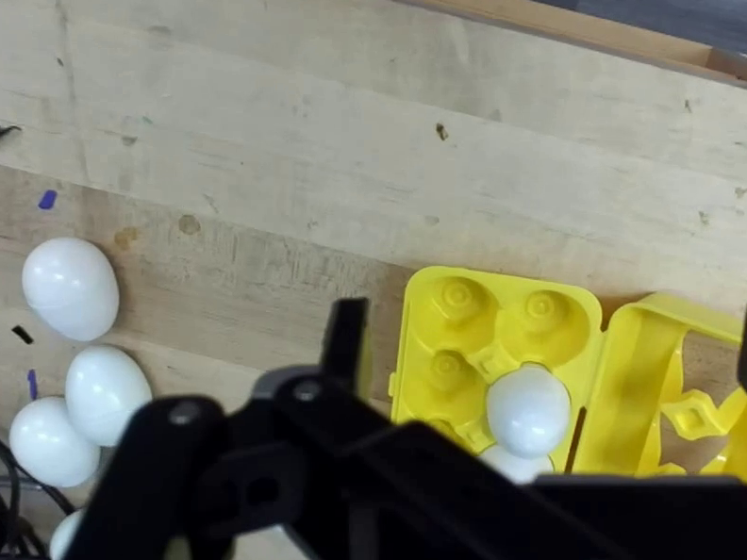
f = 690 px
For my lab report, what is the width of the white egg near (70,284)? Round it. Write numbers in words. -> Six centimetres.
Can you tell how far the white egg near (70,284) is from the camera? Round it. Write numbers in words. -> Thirty-seven centimetres.
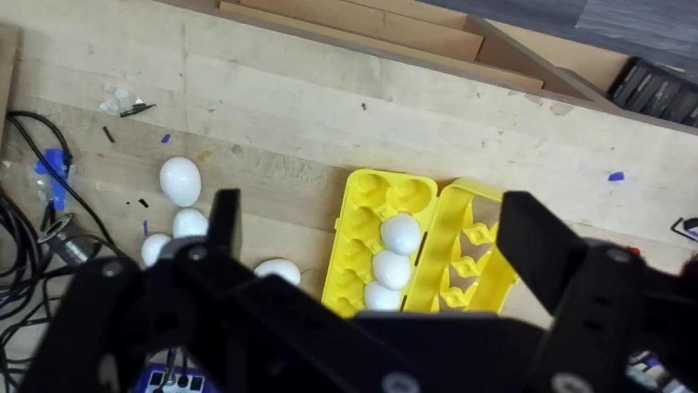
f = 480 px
Can you tell how far the white egg near (178,172) is from the camera? Round it. Write numbers in words. -> Fifty-four centimetres.
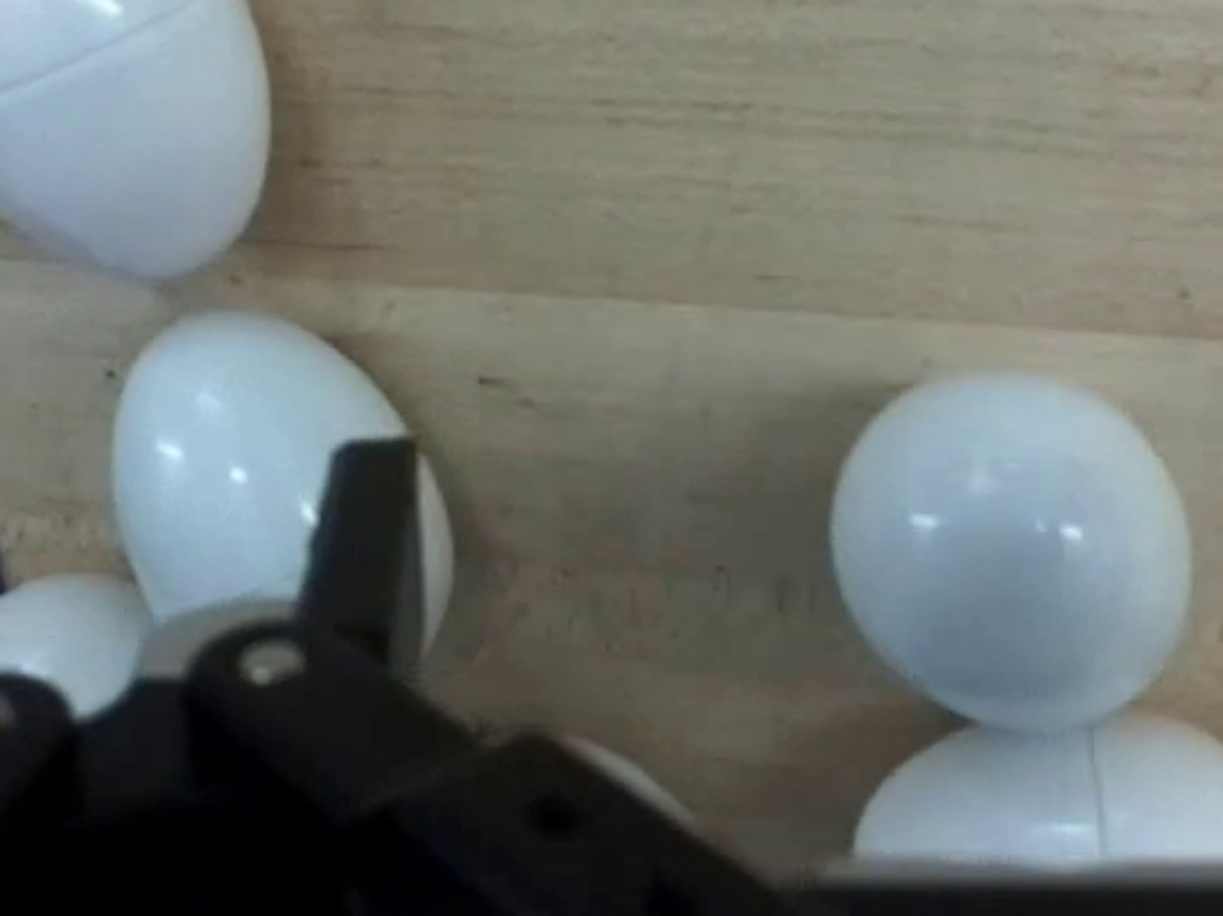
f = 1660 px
Can you tell how far the plain white egg near (1009,507) is from the camera? Round it. Write numbers in words. -> Twenty-one centimetres.
